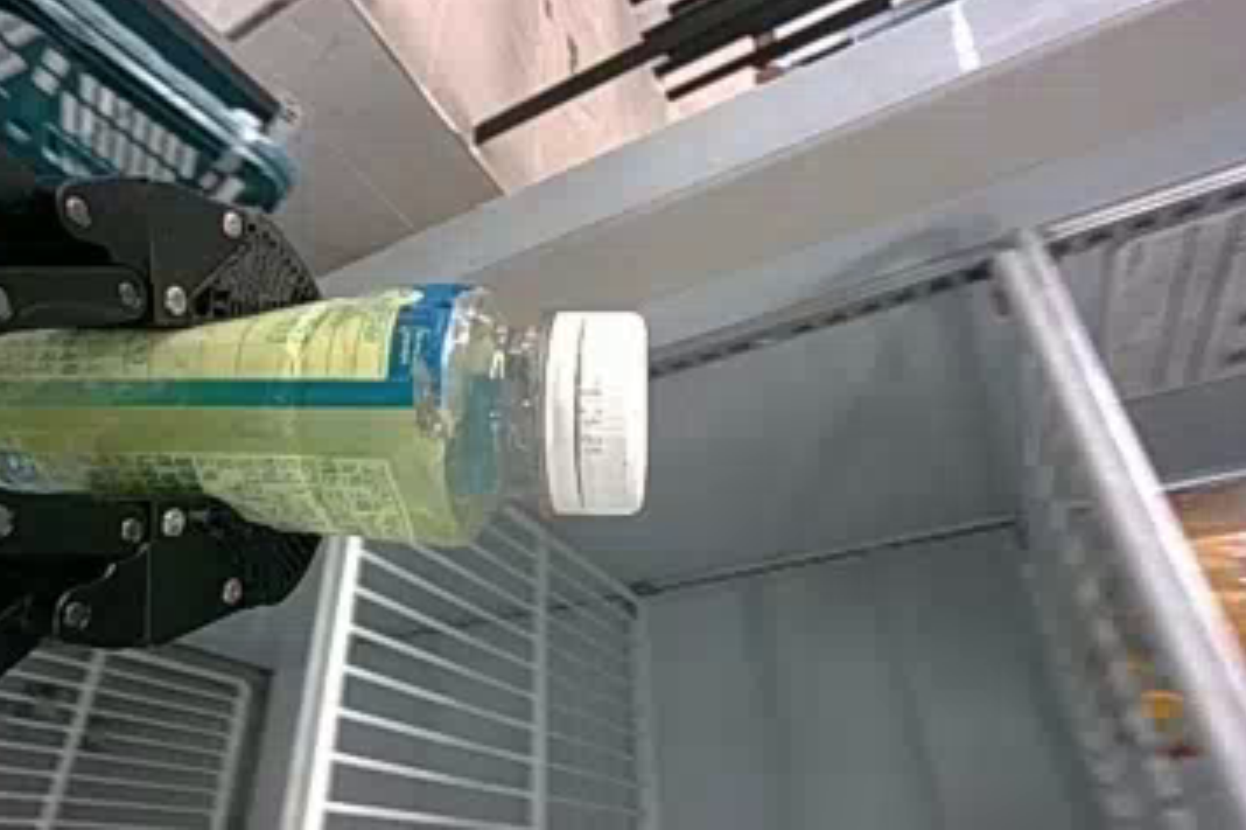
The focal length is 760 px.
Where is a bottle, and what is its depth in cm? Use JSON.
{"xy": [365, 418], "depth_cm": 13.3}
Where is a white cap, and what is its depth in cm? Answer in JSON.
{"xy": [596, 425], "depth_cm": 13.9}
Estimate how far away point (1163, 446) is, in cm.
42.5
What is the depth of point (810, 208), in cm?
27.5
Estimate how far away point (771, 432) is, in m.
0.407
